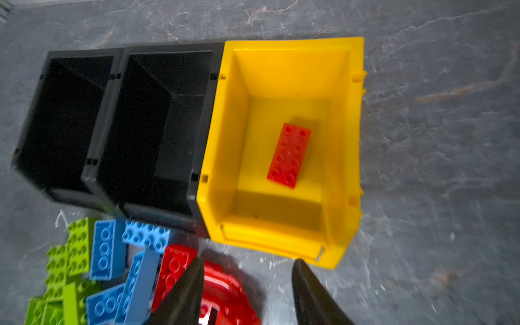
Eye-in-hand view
Along the tool's pointing axis, how far past the tip is the yellow bin at (292, 45)?
Answer:
Close to 120mm.
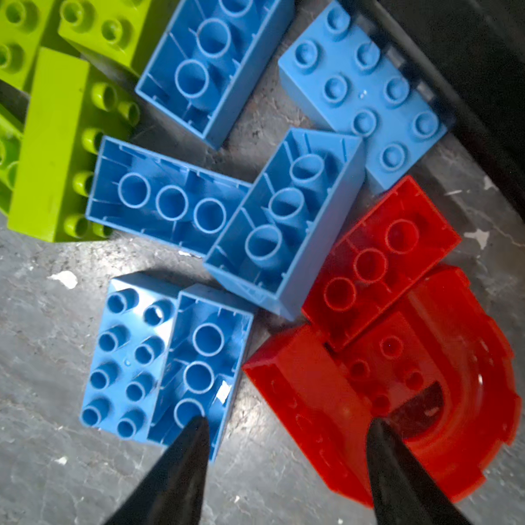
Along the tool's pointing axis, how far past the tip is the red curved lego at (455, 386)?
Answer:
Close to 29mm.
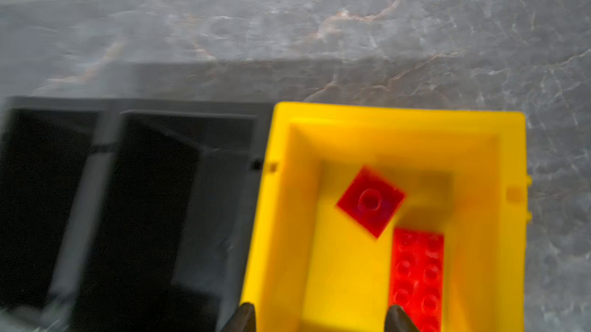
Along the tool's pointing axis, how far past the tip is the yellow plastic bin at (279, 220)?
Answer:
Close to 44mm.
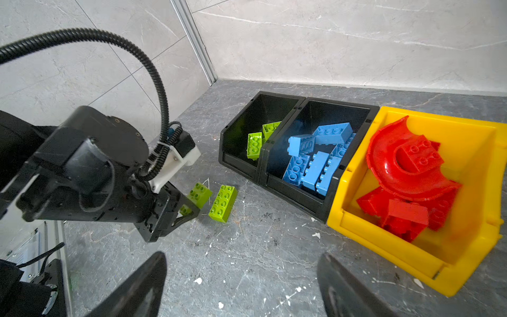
Along the tool's pointing axis, how far past the tip is the yellow bin at (384, 241)?
Answer:
Close to 75mm.
